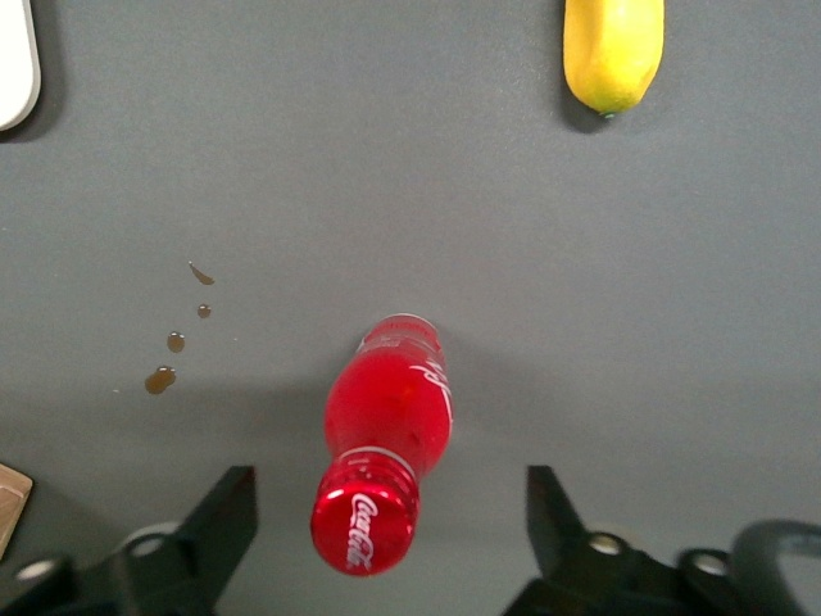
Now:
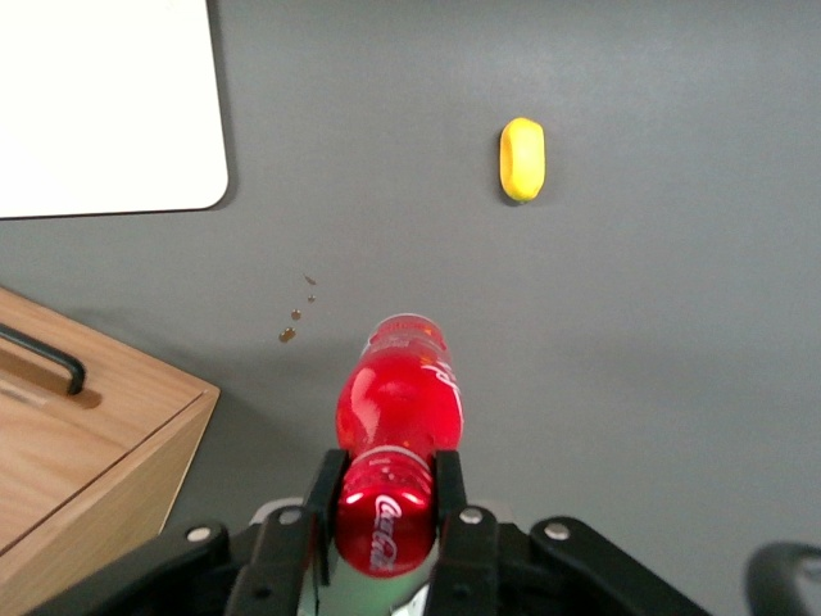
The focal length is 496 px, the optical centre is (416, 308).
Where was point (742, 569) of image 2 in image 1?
out of view
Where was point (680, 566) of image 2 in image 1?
out of view
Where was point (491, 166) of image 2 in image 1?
[546, 51]
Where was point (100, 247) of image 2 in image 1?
out of view
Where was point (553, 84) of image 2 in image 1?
out of view
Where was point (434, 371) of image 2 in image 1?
moved
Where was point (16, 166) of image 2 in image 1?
out of view
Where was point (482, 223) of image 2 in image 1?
[529, 166]
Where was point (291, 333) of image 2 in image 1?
[169, 375]
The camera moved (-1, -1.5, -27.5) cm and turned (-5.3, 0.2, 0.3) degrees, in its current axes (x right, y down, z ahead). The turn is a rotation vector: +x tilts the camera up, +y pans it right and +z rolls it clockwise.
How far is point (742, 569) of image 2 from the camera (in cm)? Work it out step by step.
Match in image 1: out of view, so can't triangulate
Depth by eye: about 65.5 cm
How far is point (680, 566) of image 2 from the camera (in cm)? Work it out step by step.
Match in image 1: out of view, so can't triangulate
Depth by eye: about 65.6 cm
